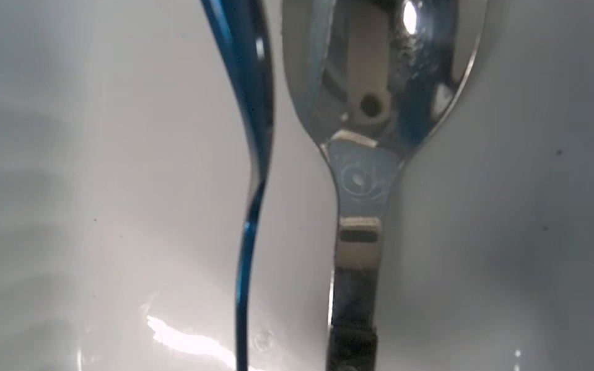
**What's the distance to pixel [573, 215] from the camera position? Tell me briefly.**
10.7 cm or so.

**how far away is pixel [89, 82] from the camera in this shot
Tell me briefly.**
11.7 cm from the camera.

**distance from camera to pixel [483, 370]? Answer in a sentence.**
The camera is 11.4 cm from pixel [483, 370].

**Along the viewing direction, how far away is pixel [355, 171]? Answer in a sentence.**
Its depth is about 10.7 cm.

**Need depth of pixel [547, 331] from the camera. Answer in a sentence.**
I'd say 11.0 cm.

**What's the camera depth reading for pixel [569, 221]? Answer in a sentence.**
The depth is 10.7 cm.

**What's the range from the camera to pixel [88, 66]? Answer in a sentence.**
That's 11.6 cm.

